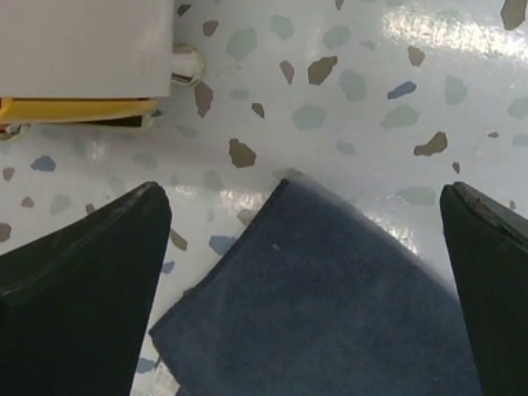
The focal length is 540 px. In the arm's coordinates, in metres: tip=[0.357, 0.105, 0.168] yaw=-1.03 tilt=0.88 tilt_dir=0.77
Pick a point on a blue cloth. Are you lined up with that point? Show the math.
Blue cloth: at (319, 341)
Going straight down, the gripper lands at: (379, 155)
Gap right in the image ≈ -0.032 m
Gap up in the image ≈ -0.106 m
Image right, in the arm's axes = (cos(yaw), sin(yaw)) = (cos(-1.03), sin(-1.03)) = (0.515, -0.857)
Image up, in the arm's axes = (-sin(yaw), cos(yaw)) = (0.857, 0.515)
Move = gap right × image right + gap up × image up = -0.032 × (0.515, -0.857) + (-0.106) × (0.857, 0.515) = (-0.107, -0.027) m
New position = tip + move = (0.357, 0.105) + (-0.107, -0.027) = (0.250, 0.078) m
Distance to move = √((-0.107)² + (-0.027)²) = 0.110 m
Lined up (within 0.02 m)? 0.110 ≥ 0.02, so no
